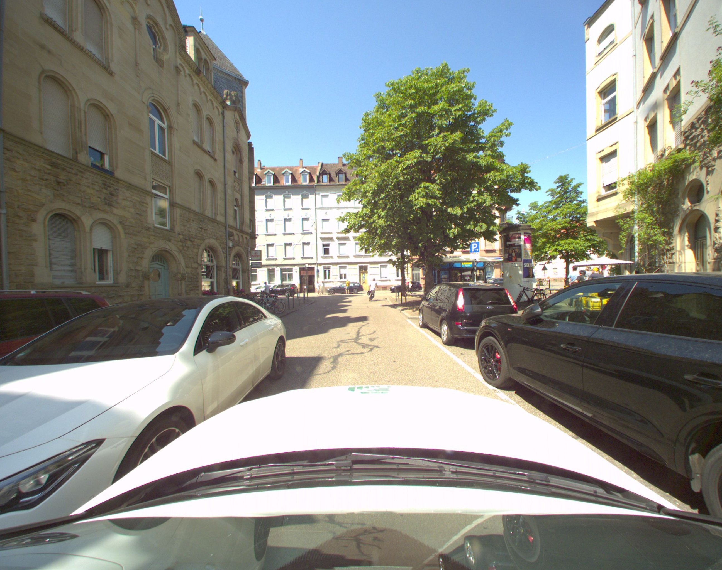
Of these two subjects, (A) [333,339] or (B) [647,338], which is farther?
(A) [333,339]

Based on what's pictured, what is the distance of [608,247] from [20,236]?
77.5ft

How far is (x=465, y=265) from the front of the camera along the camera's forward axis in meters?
20.7

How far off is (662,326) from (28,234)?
477 inches

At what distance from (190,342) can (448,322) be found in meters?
5.43

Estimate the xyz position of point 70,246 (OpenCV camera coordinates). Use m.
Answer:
(-8.99, -1.11, 8.23)

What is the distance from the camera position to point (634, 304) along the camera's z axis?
90.0 inches

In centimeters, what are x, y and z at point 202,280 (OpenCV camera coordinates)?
(-915, -17, 1510)

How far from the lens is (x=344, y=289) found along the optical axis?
1372 inches

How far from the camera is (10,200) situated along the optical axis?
263 inches

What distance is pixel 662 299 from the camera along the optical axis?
202cm

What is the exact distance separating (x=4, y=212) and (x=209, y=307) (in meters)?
8.13

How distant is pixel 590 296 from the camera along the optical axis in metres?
2.62

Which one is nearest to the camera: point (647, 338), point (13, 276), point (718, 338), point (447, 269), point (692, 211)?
point (718, 338)

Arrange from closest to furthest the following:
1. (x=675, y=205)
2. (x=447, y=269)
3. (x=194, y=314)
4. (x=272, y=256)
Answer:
(x=194, y=314) < (x=675, y=205) < (x=447, y=269) < (x=272, y=256)

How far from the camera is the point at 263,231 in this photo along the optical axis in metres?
39.4

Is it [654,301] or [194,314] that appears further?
[194,314]

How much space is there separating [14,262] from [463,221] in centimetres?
1420

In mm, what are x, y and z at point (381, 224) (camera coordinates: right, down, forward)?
(608, -2320, 10810)

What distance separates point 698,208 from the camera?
7559mm

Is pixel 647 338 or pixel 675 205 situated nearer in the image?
pixel 647 338

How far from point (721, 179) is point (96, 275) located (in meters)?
17.8

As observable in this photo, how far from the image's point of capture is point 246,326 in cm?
351
